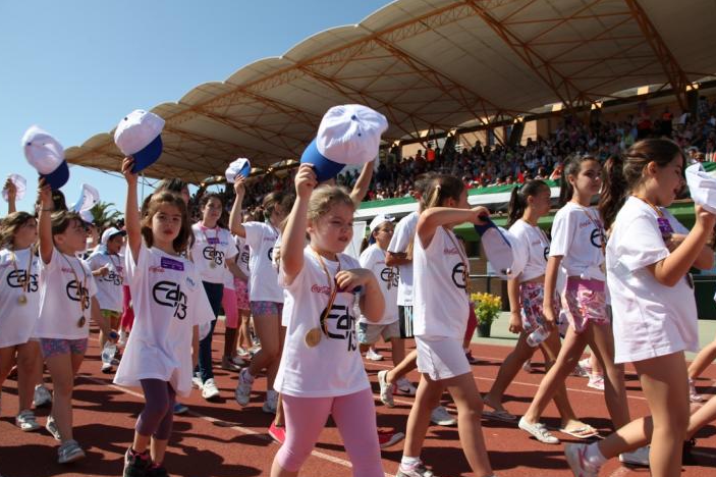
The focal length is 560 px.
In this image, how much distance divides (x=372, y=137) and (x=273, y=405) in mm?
3867

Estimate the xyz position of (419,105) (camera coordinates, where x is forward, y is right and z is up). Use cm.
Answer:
(2540, 278, 606)

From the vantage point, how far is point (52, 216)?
4699mm

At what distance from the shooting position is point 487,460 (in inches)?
121

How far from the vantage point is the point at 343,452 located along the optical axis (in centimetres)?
435

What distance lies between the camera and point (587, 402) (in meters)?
5.94

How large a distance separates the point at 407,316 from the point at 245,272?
3396mm

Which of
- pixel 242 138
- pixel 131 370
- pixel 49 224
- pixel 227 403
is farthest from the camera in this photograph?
pixel 242 138

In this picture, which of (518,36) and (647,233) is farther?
(518,36)

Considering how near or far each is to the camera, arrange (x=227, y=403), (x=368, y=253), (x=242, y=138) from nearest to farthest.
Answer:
(x=227, y=403) → (x=368, y=253) → (x=242, y=138)

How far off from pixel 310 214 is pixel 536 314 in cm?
318

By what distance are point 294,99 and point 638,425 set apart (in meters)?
23.2

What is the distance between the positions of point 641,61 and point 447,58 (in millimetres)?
7017

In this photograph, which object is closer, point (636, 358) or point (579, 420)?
point (636, 358)

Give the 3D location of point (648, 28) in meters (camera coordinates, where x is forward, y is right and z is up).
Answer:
(17.17, 8.96, 6.49)

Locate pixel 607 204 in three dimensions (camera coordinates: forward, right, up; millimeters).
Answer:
(3732, 1673, 229)

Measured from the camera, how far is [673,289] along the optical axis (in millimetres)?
2798

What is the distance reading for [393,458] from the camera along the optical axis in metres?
4.25

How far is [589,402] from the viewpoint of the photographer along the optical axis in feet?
19.5

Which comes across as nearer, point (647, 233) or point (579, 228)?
point (647, 233)

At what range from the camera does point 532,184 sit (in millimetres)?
5386

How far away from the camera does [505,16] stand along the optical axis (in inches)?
665

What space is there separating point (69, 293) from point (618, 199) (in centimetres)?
429
